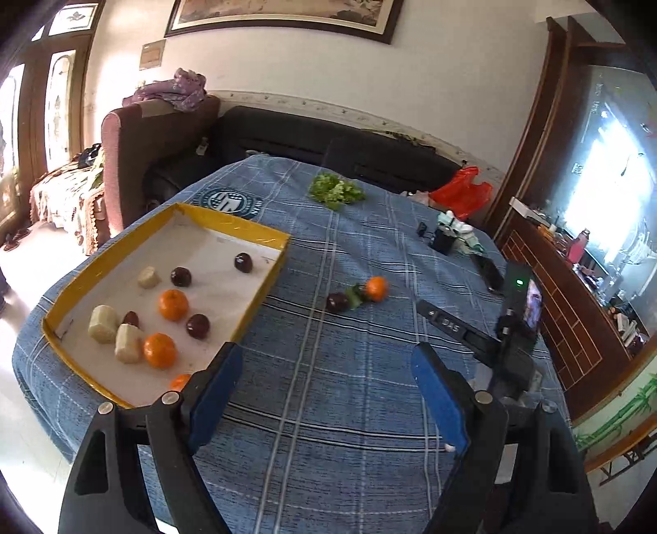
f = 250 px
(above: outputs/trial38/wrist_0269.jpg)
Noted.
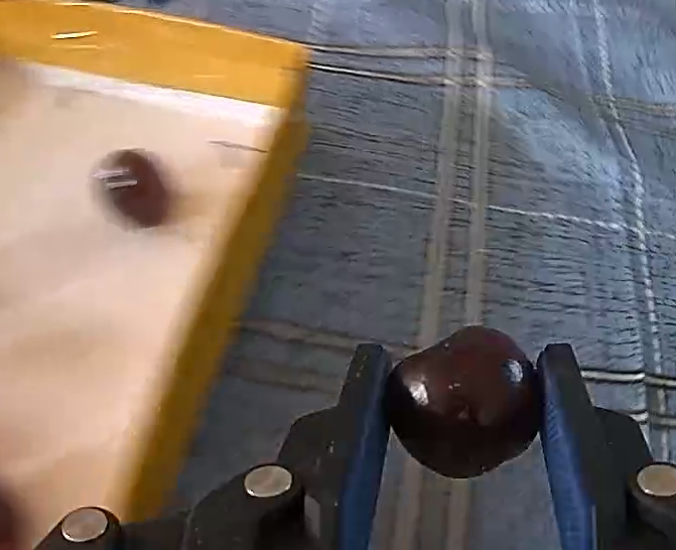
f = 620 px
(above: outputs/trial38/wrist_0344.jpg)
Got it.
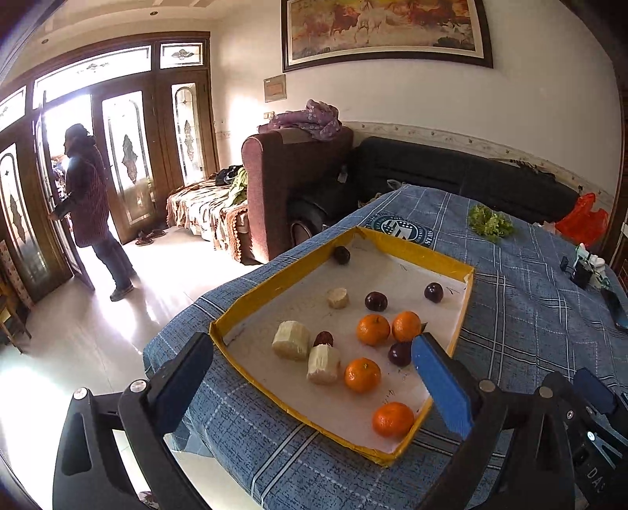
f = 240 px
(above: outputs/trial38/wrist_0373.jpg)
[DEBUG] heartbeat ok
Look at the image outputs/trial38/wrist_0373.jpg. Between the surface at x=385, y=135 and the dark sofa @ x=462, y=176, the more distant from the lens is the surface at x=385, y=135.
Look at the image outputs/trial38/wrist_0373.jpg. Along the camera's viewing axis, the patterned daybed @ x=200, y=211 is 184.2 cm out.
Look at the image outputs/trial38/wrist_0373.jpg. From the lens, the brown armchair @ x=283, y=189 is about 143.5 cm away.
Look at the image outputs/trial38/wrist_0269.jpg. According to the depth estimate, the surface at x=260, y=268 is 36.2 cm from the camera.
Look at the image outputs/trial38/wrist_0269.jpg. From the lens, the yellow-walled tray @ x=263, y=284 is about 28.7 cm away.
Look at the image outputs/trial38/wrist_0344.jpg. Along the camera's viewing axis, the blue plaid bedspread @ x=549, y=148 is 25.2 cm out.
